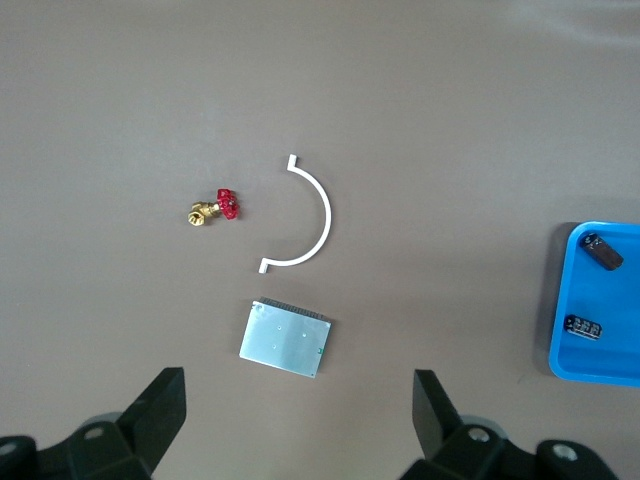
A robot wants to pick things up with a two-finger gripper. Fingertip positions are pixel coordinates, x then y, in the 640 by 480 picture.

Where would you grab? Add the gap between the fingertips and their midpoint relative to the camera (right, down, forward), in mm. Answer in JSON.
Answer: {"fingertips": [[221, 182], [238, 224]], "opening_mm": 73, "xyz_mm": [-150, -66, 627]}

